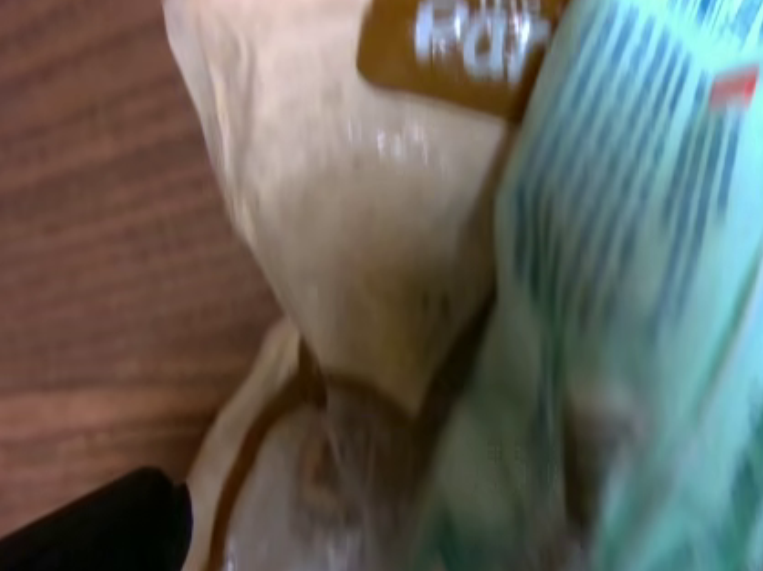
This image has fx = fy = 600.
Along the gripper's own axes, the tan Pantree snack bag at 356,165 is offset from the fingertips by 16 millimeters to the left, 49 millimeters up and 23 millimeters forward.
